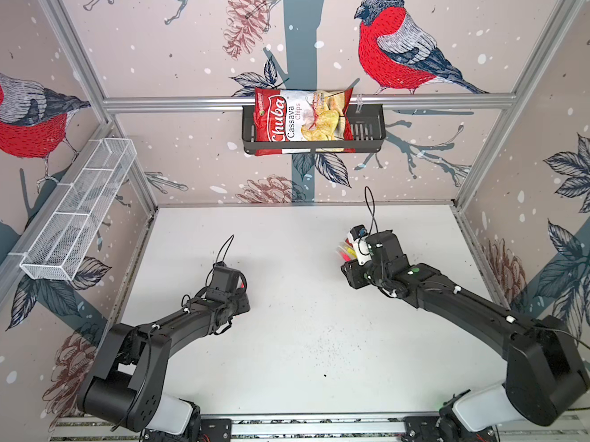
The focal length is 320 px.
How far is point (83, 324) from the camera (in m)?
0.886
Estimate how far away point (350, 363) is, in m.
0.859
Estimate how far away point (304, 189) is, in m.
1.234
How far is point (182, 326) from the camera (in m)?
0.556
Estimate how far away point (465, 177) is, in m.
1.189
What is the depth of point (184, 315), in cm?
58.9
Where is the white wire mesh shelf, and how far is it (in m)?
(102, 171), 0.892 m
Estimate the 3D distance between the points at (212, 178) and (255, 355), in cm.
65.0
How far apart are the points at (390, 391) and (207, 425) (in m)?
0.458
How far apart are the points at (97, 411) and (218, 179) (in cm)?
87.3
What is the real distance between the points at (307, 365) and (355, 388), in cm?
13.3
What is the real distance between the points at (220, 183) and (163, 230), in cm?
26.9
